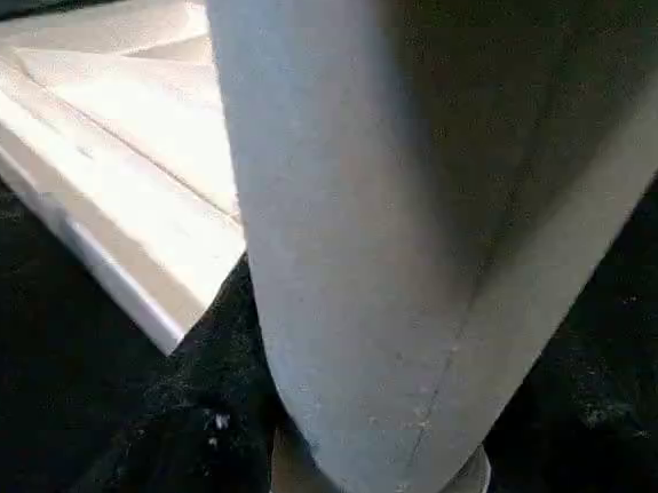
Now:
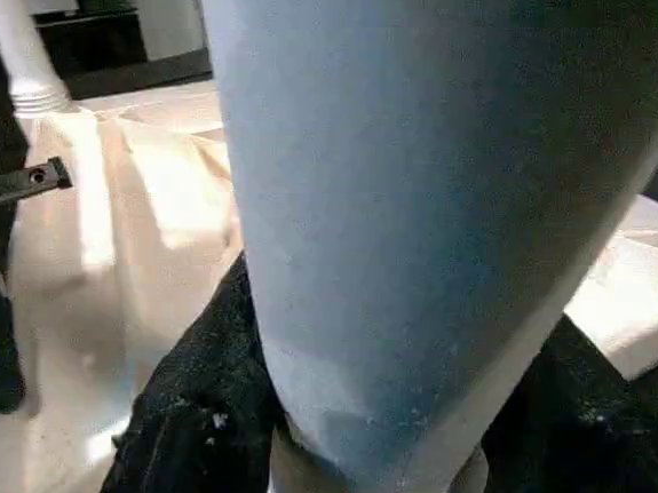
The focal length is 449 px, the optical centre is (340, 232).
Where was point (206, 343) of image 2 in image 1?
on the gripper
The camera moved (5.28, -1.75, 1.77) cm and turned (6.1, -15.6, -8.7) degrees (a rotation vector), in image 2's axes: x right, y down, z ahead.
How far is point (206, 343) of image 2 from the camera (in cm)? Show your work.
Same point in image 1: it moves with the camera, so can't triangulate
Estimated depth ≈ 7.6 cm
